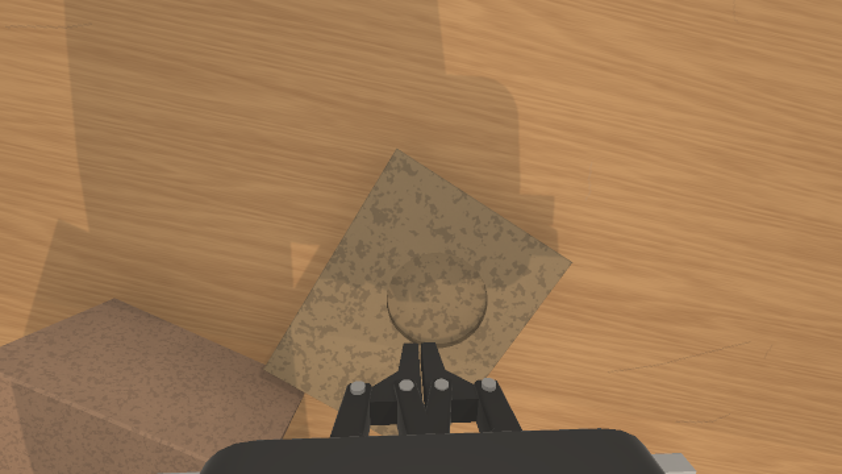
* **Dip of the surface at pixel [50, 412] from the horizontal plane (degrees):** 0°
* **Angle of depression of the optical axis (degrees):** 79°
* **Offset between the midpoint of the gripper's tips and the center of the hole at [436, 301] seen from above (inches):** 0.6 in
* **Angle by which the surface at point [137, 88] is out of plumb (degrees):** 90°
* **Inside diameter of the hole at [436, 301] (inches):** 1.8 in
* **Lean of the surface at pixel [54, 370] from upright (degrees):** 0°
